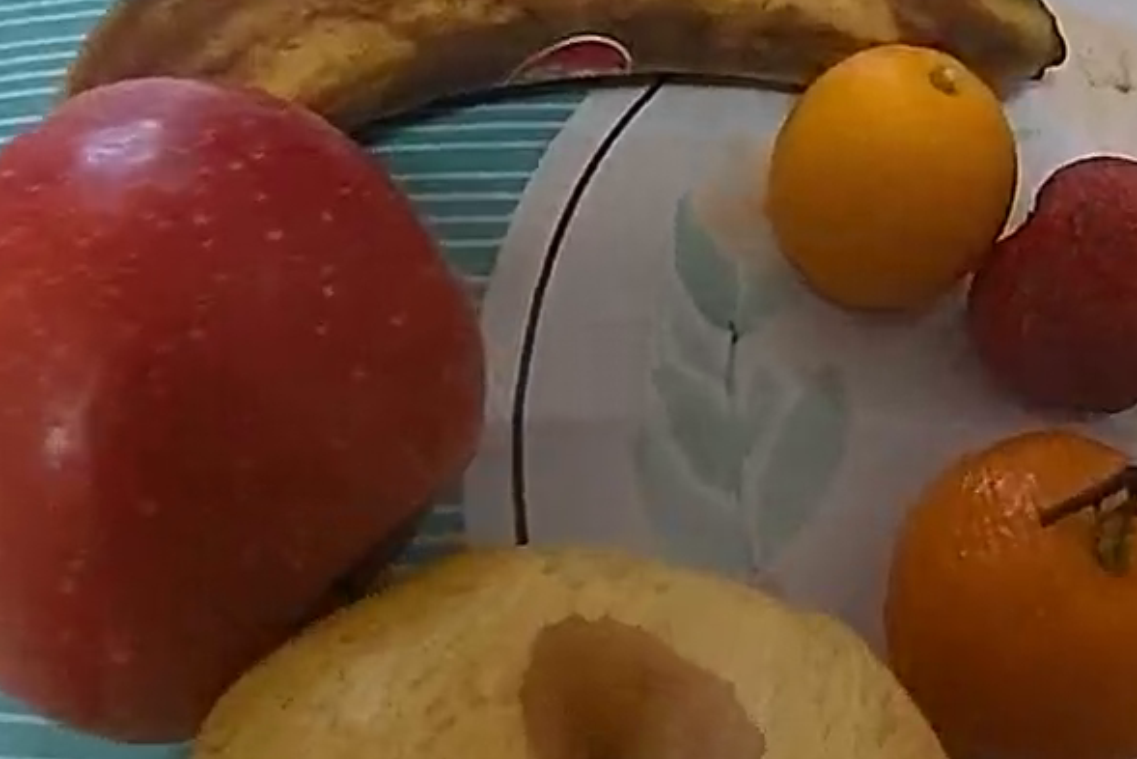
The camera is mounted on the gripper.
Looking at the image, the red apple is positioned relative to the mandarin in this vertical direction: up.
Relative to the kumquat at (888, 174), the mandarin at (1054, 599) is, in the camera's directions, 1 centimeter right, 5 centimeters down and 2 centimeters back.
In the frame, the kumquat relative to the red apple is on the right.
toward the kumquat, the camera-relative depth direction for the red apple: farther
